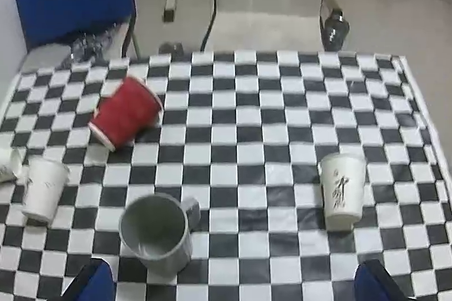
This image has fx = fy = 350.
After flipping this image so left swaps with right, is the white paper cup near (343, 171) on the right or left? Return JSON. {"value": "left"}
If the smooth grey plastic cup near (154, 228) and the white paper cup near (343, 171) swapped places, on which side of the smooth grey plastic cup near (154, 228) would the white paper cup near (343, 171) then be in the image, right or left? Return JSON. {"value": "left"}
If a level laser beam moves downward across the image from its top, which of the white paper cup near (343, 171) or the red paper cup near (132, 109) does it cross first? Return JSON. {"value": "the red paper cup"}
